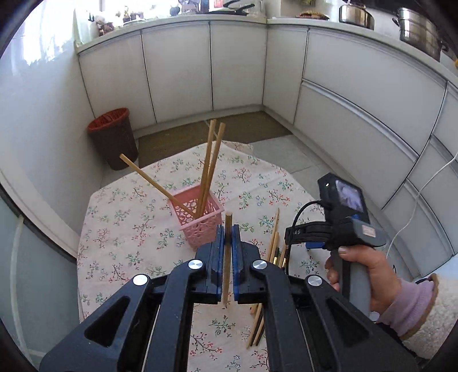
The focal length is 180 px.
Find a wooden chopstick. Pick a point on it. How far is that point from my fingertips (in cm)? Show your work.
Where the fingertips would meet: pixel (228, 233), depth ~ 13.1 cm
Wooden chopstick: pixel (212, 133), depth ~ 28.9 cm
Forward = object depth - fingertip depth = 28.9 - 13.1 = 15.8 cm
Right of the fingertips ~ -2.8 cm
Down from the fingertips ~ -12.5 cm
Total distance = sqrt(forward**2 + right**2 + down**2) = sqrt(15.8**2 + (-2.8)**2 + (-12.5)**2) = 20.3 cm
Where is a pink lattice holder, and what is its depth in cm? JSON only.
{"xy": [199, 231], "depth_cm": 29.0}
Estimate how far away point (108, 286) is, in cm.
25.8
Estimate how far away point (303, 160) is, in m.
0.932
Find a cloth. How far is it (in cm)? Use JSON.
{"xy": [131, 234], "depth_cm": 34.8}
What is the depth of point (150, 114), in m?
1.008
